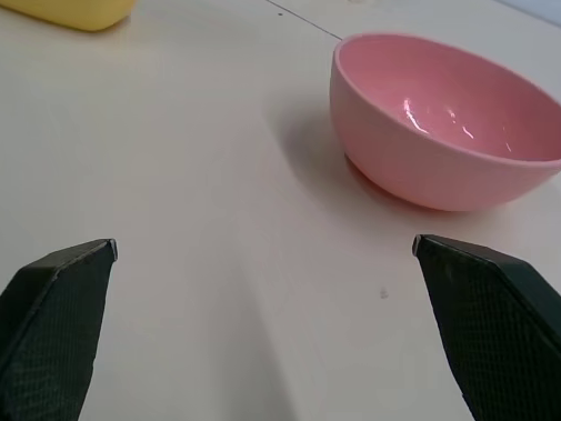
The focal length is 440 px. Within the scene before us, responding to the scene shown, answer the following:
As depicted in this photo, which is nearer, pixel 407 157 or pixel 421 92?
pixel 407 157

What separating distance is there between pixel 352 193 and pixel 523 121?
0.378ft

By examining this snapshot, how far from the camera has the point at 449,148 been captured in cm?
19.6

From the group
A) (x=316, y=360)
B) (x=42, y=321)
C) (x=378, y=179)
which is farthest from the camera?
(x=378, y=179)

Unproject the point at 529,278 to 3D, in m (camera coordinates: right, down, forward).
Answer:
(0.040, 0.011, 0.072)

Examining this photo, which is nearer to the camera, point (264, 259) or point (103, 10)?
point (264, 259)

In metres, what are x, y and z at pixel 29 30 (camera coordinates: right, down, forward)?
(-0.177, -0.128, 0.301)

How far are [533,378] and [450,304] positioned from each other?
0.079 ft

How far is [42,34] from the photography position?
11.87 inches

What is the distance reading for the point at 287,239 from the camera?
21.8 centimetres

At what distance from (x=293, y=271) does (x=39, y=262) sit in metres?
0.139

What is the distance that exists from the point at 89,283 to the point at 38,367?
0.90 inches

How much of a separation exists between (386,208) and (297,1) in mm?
338

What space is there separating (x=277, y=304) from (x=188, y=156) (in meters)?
0.107

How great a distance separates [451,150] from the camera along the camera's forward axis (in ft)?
0.642

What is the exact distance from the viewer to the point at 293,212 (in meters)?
0.234

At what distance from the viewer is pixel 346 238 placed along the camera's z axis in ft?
0.752

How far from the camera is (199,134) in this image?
265mm

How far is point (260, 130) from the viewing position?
284 millimetres

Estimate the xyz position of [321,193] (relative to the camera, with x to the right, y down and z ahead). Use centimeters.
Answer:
(2.3, -0.9, 25.0)

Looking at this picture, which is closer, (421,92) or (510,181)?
(510,181)

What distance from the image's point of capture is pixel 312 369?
0.167 m

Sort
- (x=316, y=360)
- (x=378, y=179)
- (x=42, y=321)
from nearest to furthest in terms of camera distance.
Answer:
(x=42, y=321) < (x=316, y=360) < (x=378, y=179)
